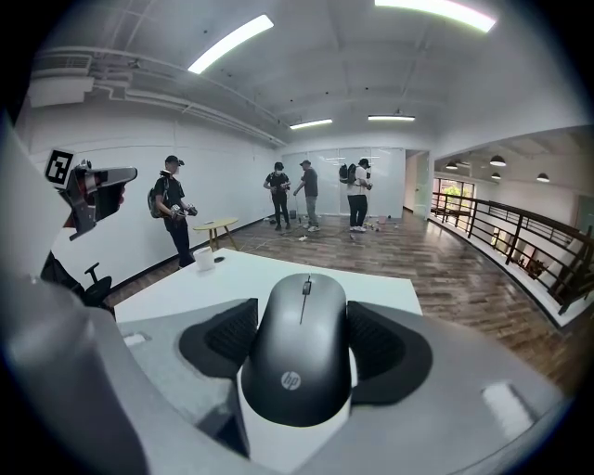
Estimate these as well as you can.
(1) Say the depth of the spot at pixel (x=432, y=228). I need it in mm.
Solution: approx. 2749 millimetres
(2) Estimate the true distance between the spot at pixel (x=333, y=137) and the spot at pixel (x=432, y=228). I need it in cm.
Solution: approx. 369.9 centimetres
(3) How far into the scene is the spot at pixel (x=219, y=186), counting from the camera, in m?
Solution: approx. 2.705 metres
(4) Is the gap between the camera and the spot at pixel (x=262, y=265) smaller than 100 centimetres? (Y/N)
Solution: Y
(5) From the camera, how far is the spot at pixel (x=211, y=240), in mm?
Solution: approx. 1494 millimetres
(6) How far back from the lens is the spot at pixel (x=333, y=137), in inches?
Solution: approx. 143.9 inches
